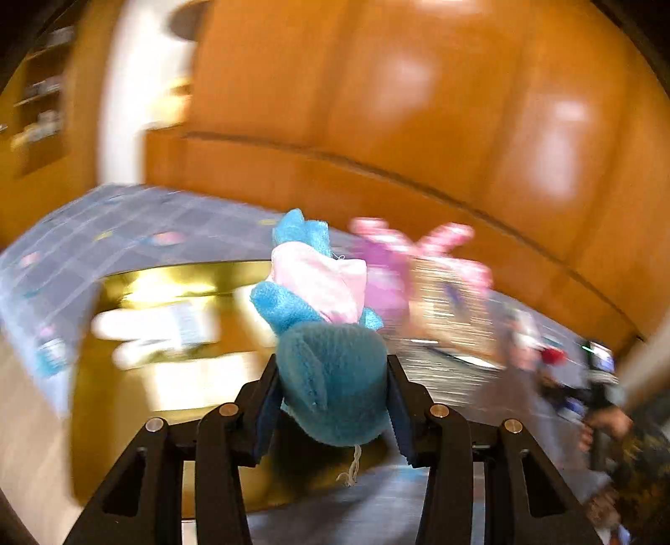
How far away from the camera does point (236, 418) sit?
69 millimetres

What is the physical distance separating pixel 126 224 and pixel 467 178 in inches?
29.41

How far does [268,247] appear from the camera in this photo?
1.472ft

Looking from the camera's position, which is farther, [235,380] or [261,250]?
[261,250]

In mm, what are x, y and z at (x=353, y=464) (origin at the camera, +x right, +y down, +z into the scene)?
(20, 163, 204)

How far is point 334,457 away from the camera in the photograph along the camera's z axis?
0.678 ft

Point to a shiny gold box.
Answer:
(104, 405)

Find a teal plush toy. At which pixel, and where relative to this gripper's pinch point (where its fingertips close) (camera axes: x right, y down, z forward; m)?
(327, 336), offset (-0.002, -0.016, -0.023)

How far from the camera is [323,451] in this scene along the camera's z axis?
20.9 cm

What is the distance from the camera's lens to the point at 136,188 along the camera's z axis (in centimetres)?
54.3

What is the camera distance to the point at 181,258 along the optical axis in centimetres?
37.0

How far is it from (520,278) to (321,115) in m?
0.650

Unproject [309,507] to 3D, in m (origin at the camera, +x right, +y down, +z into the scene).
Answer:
(-0.020, 0.190, 0.167)

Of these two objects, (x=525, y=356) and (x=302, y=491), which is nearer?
(x=302, y=491)

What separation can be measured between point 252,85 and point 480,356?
66.2 cm

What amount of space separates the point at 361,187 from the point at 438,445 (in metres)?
0.553

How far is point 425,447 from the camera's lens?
0.203ft

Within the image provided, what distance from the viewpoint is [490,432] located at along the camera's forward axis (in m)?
0.063

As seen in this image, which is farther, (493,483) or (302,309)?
(302,309)
